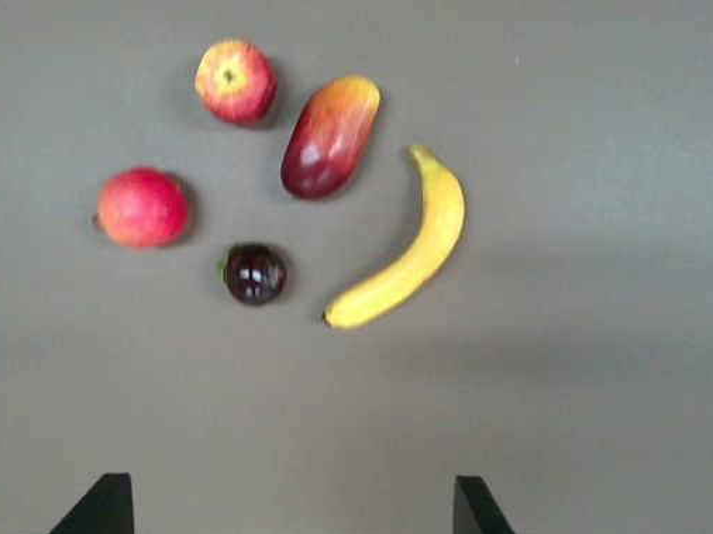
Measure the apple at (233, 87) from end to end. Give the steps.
Actual size ≈ 6.8 cm
Endpoints: (218, 118), (254, 46)
Size in pixels = sqrt((254 - 218)^2 + (118 - 46)^2) = 80 px
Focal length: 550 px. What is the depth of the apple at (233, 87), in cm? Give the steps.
Distance from the camera = focal length * actual size / size in pixels = 550 * 6.8 / 80 = 46.8 cm
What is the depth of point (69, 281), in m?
0.564
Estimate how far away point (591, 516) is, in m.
0.578
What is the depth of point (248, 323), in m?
0.563
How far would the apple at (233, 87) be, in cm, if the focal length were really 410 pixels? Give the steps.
Distance from the camera = focal length * actual size / size in pixels = 410 * 6.8 / 80 = 34.9 cm
